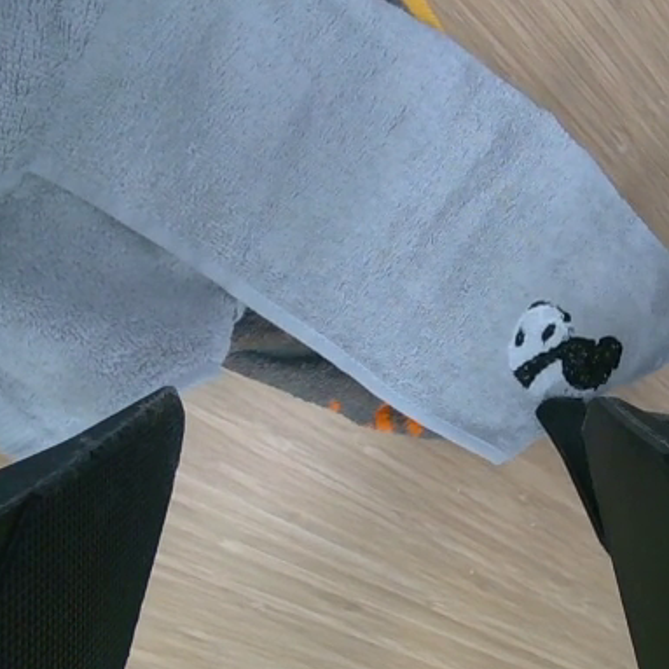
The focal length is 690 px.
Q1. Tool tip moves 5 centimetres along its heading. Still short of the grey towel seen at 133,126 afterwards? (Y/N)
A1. Y

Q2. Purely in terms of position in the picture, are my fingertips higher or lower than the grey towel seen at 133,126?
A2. Lower

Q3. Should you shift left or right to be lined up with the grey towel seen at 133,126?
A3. Left

